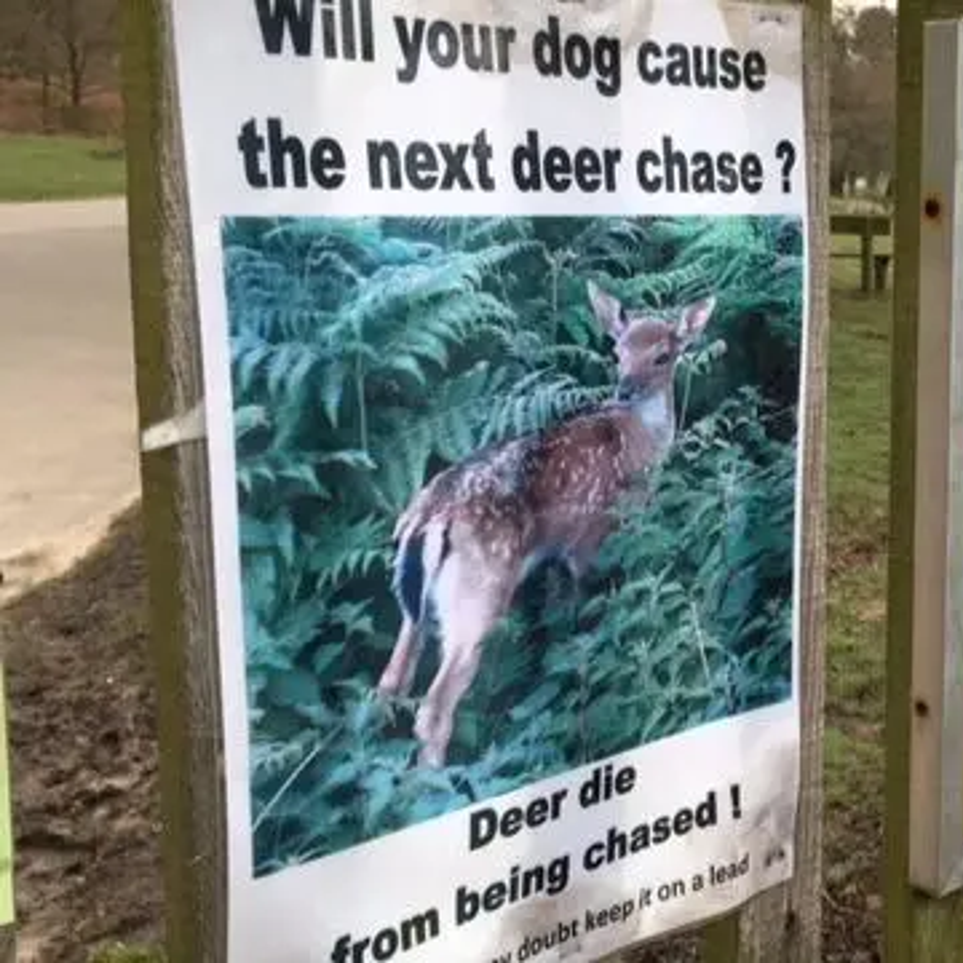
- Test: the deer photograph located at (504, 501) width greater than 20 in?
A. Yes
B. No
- B
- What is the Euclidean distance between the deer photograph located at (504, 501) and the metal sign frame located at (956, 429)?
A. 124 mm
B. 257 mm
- B
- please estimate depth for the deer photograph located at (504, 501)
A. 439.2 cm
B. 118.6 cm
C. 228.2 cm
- B
